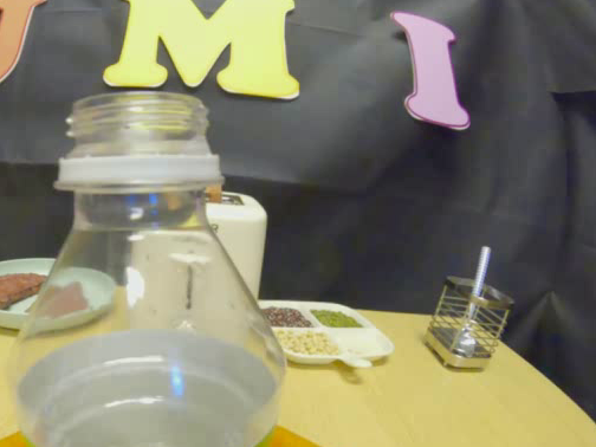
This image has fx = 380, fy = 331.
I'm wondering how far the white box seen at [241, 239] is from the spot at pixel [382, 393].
Roughly 219 millimetres.
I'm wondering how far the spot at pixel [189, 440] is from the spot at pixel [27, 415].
Roughly 39 millimetres.
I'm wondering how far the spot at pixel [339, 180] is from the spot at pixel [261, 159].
Roughly 138 millimetres.
